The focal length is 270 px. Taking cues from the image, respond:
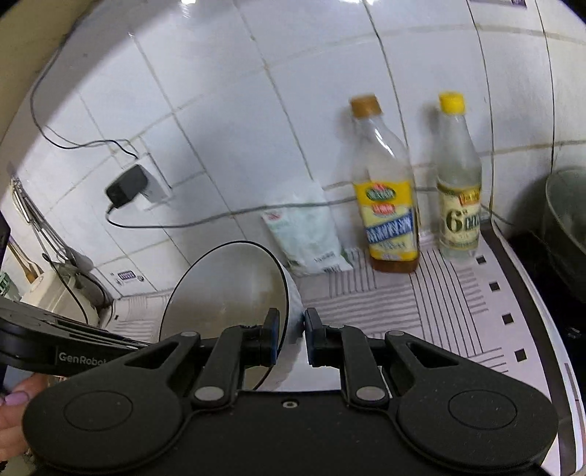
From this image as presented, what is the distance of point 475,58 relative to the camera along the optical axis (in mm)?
239

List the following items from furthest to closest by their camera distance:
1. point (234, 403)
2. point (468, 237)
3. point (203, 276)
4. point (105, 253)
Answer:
point (105, 253) → point (468, 237) → point (203, 276) → point (234, 403)

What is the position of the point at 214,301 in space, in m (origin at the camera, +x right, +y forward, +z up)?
(-0.055, 0.195, -0.037)

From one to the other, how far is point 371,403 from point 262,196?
39.8 cm

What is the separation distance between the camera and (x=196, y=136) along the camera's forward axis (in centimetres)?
36.1

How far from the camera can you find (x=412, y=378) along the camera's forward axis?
0.06 metres

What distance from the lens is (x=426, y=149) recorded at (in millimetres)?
346

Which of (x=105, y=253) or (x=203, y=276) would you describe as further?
(x=105, y=253)

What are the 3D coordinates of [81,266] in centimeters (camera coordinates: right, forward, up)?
(-56.3, 57.7, -4.2)

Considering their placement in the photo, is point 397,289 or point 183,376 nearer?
point 183,376

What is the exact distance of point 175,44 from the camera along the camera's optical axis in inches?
10.31

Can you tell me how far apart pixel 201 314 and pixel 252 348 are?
115 millimetres

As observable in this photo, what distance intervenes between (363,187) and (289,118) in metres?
0.14

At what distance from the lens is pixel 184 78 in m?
0.30

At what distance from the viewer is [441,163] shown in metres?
0.30

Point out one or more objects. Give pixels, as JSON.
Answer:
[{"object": "pale painted nail", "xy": [14, 397]}]

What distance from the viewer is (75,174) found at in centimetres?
40.2

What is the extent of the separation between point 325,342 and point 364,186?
0.27 m
